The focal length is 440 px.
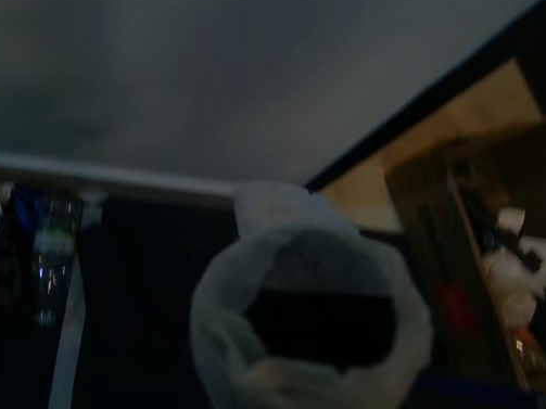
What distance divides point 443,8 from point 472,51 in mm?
60

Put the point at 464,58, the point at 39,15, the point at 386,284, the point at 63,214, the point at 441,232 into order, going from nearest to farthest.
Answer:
1. the point at 386,284
2. the point at 39,15
3. the point at 464,58
4. the point at 63,214
5. the point at 441,232

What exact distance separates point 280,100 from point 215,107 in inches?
2.43

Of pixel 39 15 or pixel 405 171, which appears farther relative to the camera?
pixel 405 171

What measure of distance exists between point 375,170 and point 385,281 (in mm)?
745

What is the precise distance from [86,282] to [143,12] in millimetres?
401

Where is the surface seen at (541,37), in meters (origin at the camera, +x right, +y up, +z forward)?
(0.186, 0.116, 0.319)

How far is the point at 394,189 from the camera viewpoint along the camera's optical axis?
813 millimetres

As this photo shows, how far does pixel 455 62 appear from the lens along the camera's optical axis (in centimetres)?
35.4

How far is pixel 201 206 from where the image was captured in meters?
0.665

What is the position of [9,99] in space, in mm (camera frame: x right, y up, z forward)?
(-241, 96, 394)

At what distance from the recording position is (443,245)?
2.388ft

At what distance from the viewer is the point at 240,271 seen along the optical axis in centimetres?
9.0

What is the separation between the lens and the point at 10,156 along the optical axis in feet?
1.702

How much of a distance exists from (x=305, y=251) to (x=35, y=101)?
0.393 meters

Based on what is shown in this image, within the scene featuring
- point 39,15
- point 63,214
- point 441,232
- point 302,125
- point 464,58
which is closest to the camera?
point 39,15

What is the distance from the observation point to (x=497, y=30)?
319mm

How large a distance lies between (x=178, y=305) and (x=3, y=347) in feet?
0.739

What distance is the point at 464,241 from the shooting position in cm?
68.5

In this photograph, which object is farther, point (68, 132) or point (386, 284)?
point (68, 132)

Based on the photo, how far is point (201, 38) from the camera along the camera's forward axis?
0.321m

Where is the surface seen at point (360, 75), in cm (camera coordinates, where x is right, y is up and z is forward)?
(7.2, 10.6, 36.9)

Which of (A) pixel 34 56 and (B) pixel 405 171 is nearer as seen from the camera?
(A) pixel 34 56
